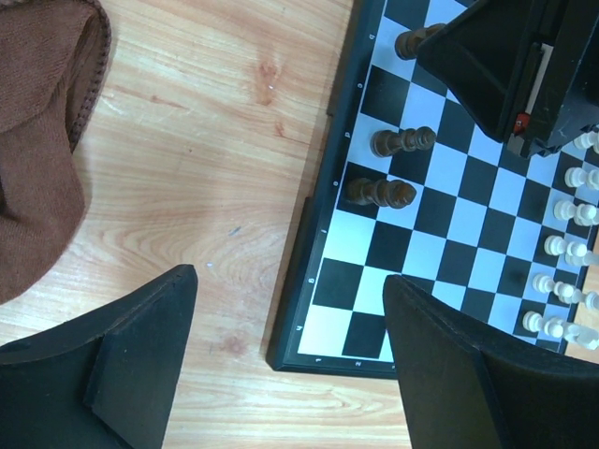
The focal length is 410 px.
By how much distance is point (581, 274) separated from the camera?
1.195ft

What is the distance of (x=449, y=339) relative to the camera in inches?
3.40

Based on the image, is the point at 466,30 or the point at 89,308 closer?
the point at 466,30

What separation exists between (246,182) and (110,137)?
3.18 inches

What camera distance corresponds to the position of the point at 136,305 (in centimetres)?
10.0

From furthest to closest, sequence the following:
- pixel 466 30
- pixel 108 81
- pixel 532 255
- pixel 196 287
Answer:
pixel 532 255, pixel 108 81, pixel 466 30, pixel 196 287

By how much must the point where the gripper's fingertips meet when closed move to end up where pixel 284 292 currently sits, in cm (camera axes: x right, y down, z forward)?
(-0.5, 2.4, 11.5)

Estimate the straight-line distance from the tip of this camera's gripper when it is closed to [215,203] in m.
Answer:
0.112

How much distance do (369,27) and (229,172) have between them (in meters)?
0.126

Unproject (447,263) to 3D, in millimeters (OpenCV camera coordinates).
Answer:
(109, 29, 300)

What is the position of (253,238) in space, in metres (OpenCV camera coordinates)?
(-0.030, 0.009, 0.257)

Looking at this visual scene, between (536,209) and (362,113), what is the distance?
0.179m

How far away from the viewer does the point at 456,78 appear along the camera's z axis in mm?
207

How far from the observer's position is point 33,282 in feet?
0.654

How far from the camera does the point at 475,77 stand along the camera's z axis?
0.198m

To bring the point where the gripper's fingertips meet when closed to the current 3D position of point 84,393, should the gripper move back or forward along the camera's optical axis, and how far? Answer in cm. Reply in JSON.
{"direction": "back", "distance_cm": 7.9}

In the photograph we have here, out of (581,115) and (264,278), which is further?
(264,278)

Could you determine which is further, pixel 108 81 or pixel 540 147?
pixel 108 81

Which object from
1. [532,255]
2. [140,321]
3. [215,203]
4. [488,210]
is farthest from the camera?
[532,255]

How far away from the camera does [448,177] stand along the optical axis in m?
0.292

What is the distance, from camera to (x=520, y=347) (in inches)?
3.17

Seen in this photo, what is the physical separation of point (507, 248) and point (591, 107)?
186 millimetres

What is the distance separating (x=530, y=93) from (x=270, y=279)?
0.575ft

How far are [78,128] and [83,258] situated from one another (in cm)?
7.0

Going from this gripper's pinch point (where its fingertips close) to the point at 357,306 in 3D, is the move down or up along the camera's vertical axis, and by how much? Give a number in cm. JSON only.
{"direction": "down", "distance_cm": 3.5}

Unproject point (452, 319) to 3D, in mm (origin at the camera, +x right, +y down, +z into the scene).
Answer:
(37, 23, 97)

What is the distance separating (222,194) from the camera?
0.807 ft
